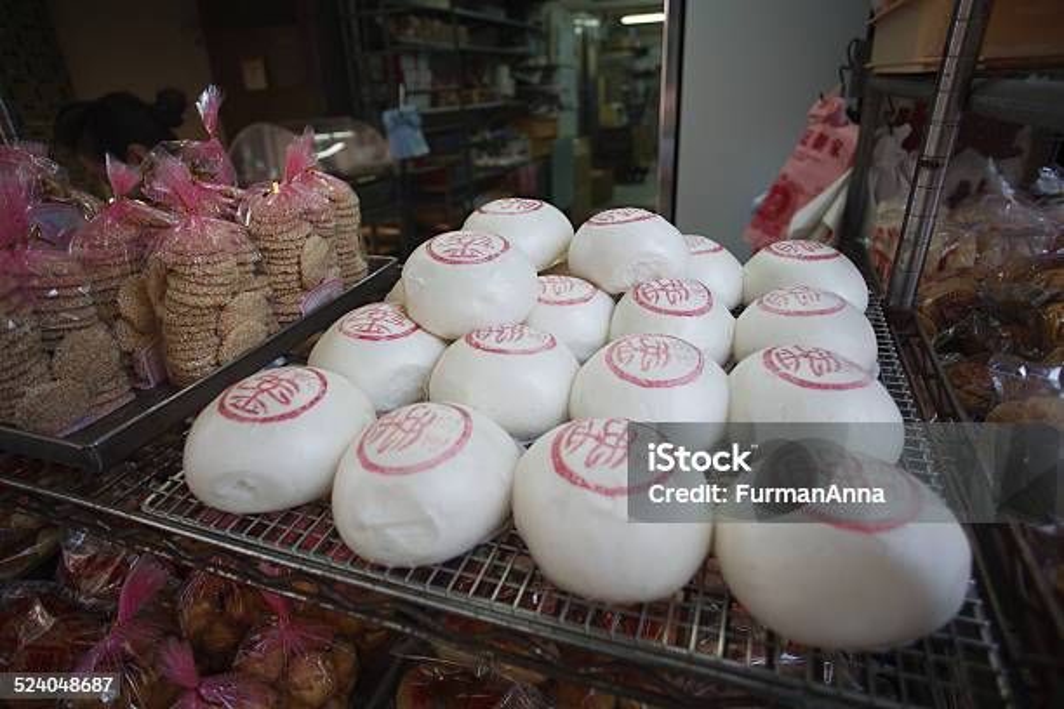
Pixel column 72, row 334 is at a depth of 18.5 inches.
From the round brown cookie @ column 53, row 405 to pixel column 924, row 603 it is 20.6 inches.
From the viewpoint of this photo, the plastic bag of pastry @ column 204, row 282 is 19.8 inches away.
